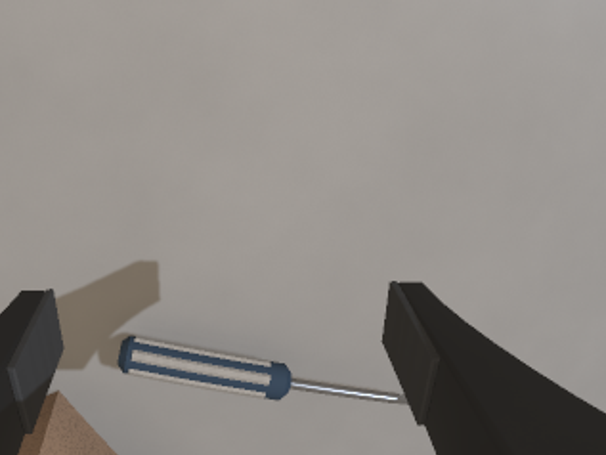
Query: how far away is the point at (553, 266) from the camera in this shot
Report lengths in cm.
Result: About 24cm
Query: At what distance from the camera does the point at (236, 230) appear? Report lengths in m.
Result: About 0.21m
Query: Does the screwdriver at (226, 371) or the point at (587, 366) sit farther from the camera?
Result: The point at (587, 366)
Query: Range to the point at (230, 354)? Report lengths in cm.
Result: About 22cm
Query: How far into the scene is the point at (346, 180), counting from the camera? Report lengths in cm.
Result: About 21cm
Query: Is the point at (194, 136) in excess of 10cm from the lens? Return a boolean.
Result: True
